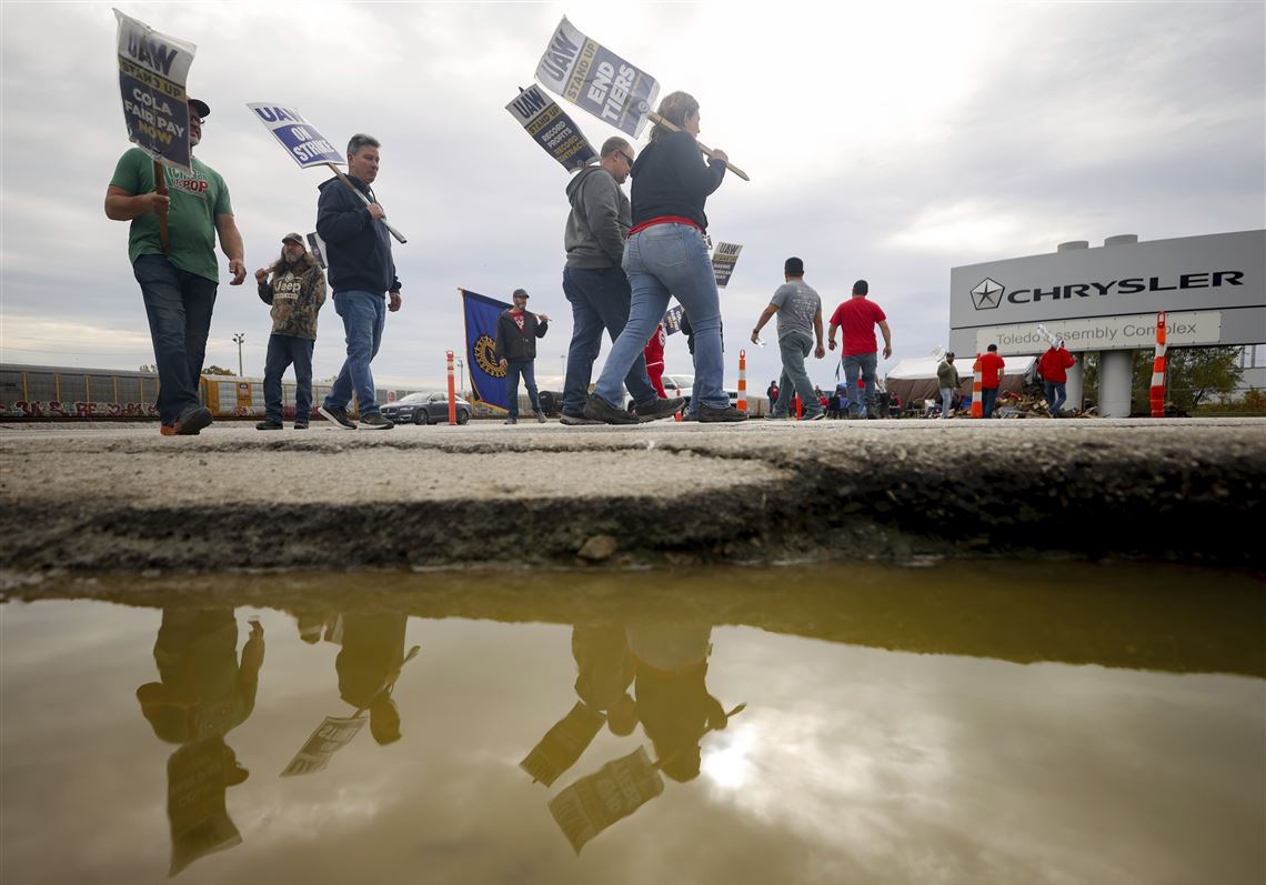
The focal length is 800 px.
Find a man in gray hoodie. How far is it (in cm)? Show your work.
Pixel: (600, 282)
Edges: (600, 422), (608, 138)
Apparent span = √((608 - 600)² + (422 - 138)²) = 284 px
True span ≈ 171.7 cm
Depth = focal length · true span / apparent span = 800 · 171.7 / 284 = 483.7 cm
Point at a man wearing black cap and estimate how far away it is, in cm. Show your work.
Pixel: (177, 267)
Edges: (187, 433), (189, 101)
Apparent span = √((189 - 187)² + (433 - 101)²) = 332 px
True span ≈ 160.1 cm
Depth = focal length · true span / apparent span = 800 · 160.1 / 332 = 385.8 cm
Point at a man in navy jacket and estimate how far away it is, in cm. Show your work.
Pixel: (358, 279)
Edges: (354, 428), (358, 134)
Apparent span = √((358 - 354)² + (428 - 134)²) = 294 px
True span ≈ 178.1 cm
Depth = focal length · true span / apparent span = 800 · 178.1 / 294 = 484.6 cm
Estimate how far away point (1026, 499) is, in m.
2.363
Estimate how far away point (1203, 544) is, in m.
2.300
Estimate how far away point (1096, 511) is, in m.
2.337
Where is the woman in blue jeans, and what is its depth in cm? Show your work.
Pixel: (671, 264)
Edges: (633, 422), (681, 92)
Apparent span = √((681 - 633)² + (422 - 92)²) = 333 px
True span ≈ 178.3 cm
Depth = focal length · true span / apparent span = 800 · 178.3 / 333 = 428.3 cm
